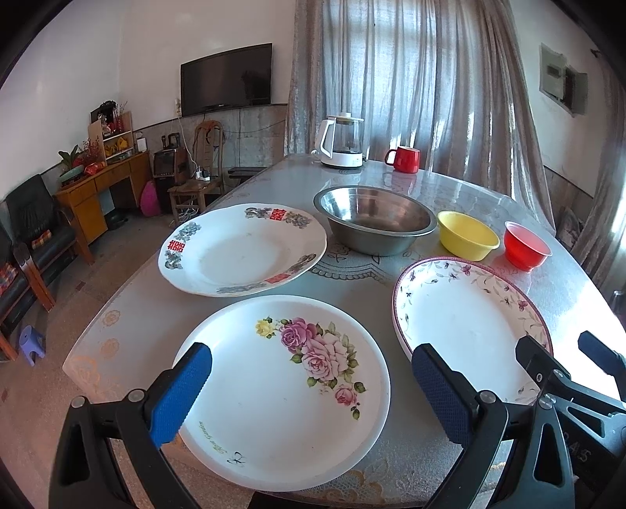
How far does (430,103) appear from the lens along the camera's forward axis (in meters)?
1.320

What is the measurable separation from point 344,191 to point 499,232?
383mm

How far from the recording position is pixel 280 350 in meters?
0.186

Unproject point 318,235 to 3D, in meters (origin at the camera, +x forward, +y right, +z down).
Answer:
(0.276, 0.009, -0.043)

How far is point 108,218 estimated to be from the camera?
6.527ft

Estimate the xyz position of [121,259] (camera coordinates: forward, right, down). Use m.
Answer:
(1.600, -1.628, -0.119)

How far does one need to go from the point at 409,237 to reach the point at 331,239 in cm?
11.3

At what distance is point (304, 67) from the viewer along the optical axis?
1.363 meters

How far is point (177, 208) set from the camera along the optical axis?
195.7 centimetres

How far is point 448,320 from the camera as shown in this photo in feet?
0.701

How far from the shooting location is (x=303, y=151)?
72.08 inches

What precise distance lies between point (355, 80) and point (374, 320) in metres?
1.908

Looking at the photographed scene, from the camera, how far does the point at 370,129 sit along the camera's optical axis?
1.588 m

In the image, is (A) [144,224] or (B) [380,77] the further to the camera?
(A) [144,224]

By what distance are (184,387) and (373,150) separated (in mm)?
1986

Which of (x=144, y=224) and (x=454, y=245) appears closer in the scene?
(x=454, y=245)

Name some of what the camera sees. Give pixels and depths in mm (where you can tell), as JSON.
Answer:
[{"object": "steel bowl", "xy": [376, 217], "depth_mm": 363}, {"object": "white kettle", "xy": [342, 141], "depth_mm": 636}, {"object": "wooden desk", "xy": [101, 188]}, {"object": "red mug", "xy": [405, 159], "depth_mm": 687}, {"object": "red bowl", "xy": [526, 245]}, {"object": "rose-print plate", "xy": [285, 387], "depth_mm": 161}]

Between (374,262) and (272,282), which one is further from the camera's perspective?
(374,262)
